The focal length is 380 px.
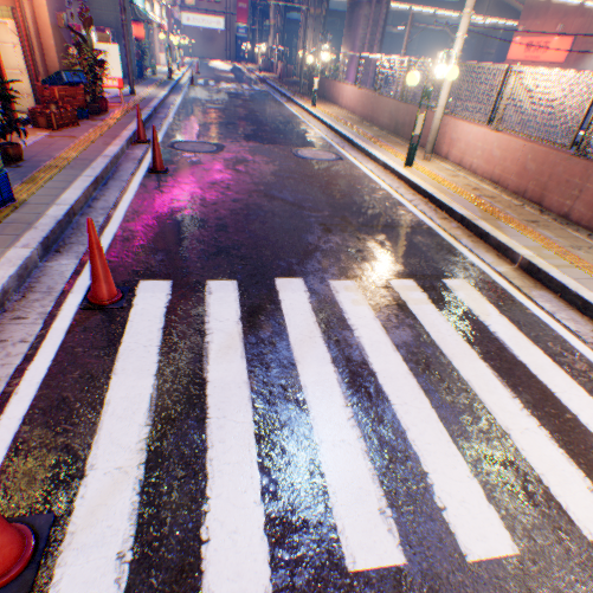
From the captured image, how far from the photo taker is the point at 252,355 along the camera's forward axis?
3.36 meters

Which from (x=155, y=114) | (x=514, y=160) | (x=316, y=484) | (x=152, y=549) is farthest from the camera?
(x=155, y=114)

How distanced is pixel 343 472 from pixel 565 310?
12.4 feet

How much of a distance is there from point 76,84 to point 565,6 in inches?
1374

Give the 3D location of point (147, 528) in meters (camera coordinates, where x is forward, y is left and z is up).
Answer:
(2.04, 0.83, -1.29)

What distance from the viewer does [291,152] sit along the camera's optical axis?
1069 cm

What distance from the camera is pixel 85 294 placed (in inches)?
153

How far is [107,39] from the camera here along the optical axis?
1202 cm

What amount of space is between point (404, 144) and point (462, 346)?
1015 centimetres

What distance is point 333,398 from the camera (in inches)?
119

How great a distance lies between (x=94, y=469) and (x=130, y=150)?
837 centimetres

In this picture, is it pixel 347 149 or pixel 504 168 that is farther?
pixel 347 149

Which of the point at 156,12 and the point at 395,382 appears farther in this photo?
the point at 156,12

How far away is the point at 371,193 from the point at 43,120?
25.1ft

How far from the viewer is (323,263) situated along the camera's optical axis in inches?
199

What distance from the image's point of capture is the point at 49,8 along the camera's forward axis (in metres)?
9.52

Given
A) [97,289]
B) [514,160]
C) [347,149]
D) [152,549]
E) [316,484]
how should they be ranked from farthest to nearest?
1. [347,149]
2. [514,160]
3. [97,289]
4. [316,484]
5. [152,549]

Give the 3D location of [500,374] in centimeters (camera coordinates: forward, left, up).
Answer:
(349, -189, -73)

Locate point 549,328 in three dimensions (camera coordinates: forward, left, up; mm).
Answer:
(4272, -2849, -365)

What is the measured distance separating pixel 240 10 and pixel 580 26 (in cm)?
4890

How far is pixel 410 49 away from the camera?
3085 inches

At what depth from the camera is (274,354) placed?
3.40 meters
